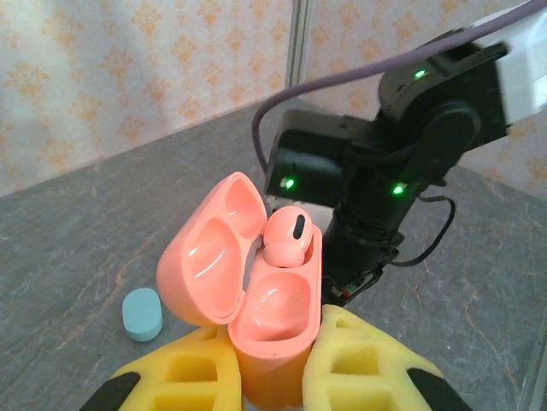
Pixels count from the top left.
which direction does the teal case at (142, 313) need to be dragged to reach the twin earbud, right or left?
Right.
Tell me whether the teal case at (142, 313) has to head closer to the camera or farther from the camera to reach the twin earbud.
Closer.
Hey, quick question: would the teal case at (142, 313) be too wide for the gripper if the fingers open to 30 millimetres?
Yep.
right or left: where does the teal case at (142, 313) have to go to get to the pink charging case at (267, 366)?
Right.
Which way, up or down in the image, would the pink charging case at (267, 366) have to slide to end up at the lid?
Up.
Image-space vertical direction needed to move the teal case at (142, 313) onto the lid: up or down?
Up.
